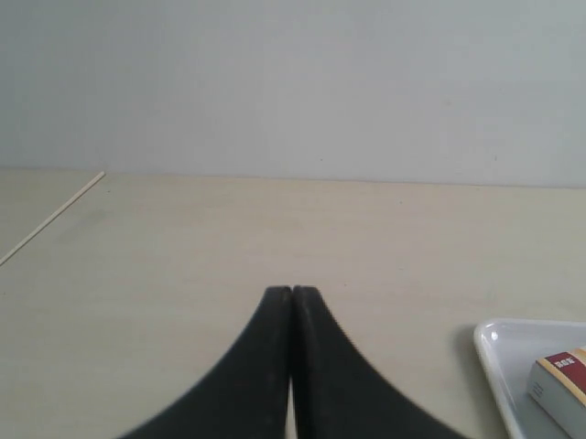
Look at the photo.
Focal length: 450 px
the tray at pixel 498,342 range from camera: 392 millimetres
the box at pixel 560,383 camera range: 308 millimetres
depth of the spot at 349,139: 663 millimetres
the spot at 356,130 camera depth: 654 millimetres
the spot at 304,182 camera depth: 697 millimetres
